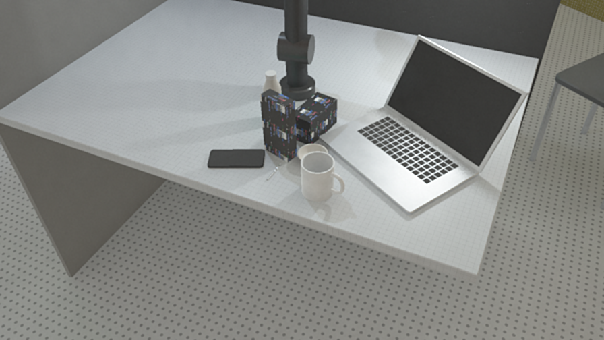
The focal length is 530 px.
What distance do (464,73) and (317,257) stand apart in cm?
103.2

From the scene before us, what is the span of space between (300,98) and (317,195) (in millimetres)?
421

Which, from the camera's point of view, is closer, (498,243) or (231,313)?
(231,313)

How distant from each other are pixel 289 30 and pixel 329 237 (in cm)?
99.5

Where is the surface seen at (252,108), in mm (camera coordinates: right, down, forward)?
(-145, -178, 1553)

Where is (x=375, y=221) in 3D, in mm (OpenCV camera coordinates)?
(166, 117, 1209)

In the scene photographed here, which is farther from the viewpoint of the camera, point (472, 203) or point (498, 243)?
point (498, 243)

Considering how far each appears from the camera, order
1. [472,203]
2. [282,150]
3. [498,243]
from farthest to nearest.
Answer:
[498,243], [282,150], [472,203]

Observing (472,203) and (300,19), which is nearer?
(472,203)

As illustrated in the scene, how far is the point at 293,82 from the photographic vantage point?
1.559 meters

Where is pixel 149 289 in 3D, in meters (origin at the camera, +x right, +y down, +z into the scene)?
(-0.576, 0.451, 2.015)

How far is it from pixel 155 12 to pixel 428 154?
126.2 centimetres

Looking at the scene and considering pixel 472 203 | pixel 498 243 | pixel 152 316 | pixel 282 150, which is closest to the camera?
pixel 472 203

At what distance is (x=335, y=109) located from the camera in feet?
4.771

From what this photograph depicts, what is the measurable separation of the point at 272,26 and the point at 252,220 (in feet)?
2.673

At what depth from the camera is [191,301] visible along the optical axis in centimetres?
196.8

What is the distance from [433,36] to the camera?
1.838 meters

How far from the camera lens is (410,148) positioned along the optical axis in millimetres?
1382

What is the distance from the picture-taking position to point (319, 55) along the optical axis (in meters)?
1.775

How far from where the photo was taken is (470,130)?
132.7 cm

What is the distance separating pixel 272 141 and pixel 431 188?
413 mm

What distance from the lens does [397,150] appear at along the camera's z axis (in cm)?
137.7

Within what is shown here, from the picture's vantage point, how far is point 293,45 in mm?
1478
